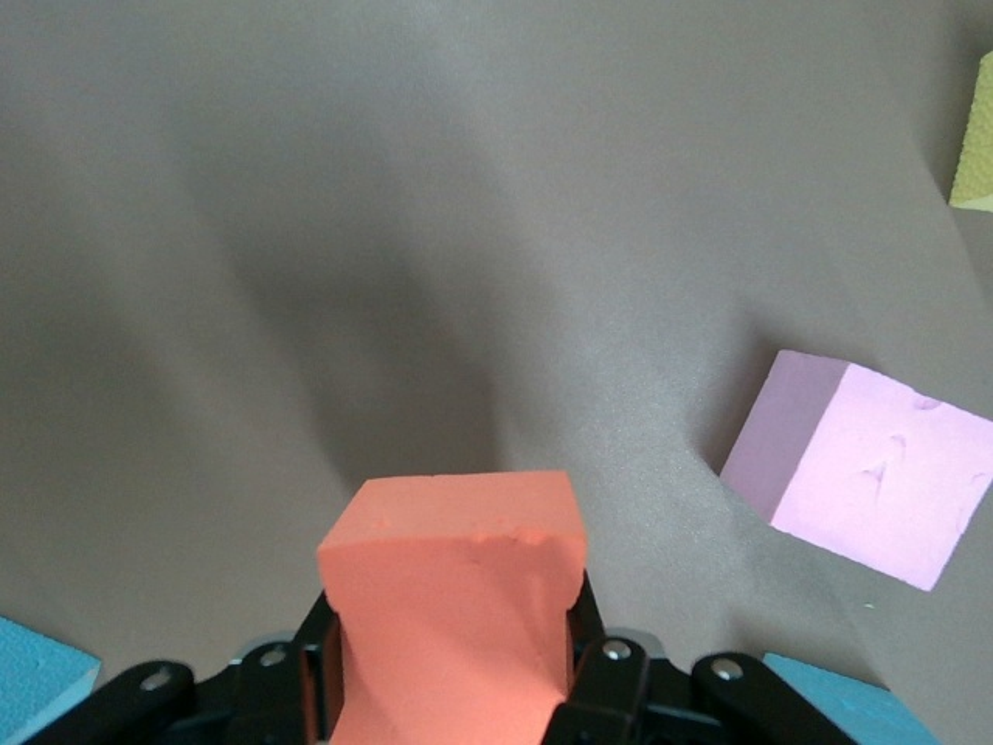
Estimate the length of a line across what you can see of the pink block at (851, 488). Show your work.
True span ≈ 6.1 cm
Endpoints: (826, 548), (897, 382)
Apparent span = √((897 − 826)² + (548 − 382)²) = 181 px
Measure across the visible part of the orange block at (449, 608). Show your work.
True span ≈ 5.2 cm
Endpoints: (335, 608), (567, 608)
Apparent span = 567 − 335 = 232 px
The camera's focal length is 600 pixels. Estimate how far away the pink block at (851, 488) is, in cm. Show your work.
Distance = focal length × true span / apparent span = 600 × 6.1 / 181 = 20.2 cm
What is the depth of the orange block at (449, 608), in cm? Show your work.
Distance = focal length × true span / apparent span = 600 × 5.2 / 232 = 13.4 cm
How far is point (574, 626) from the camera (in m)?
0.128
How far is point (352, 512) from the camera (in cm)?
14.7
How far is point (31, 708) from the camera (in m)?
0.248
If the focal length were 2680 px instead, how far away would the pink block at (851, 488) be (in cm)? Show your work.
Distance = focal length × true span / apparent span = 2680 × 6.1 / 181 = 90.3 cm
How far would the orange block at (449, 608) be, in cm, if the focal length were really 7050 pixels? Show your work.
Distance = focal length × true span / apparent span = 7050 × 5.2 / 232 = 158.0 cm
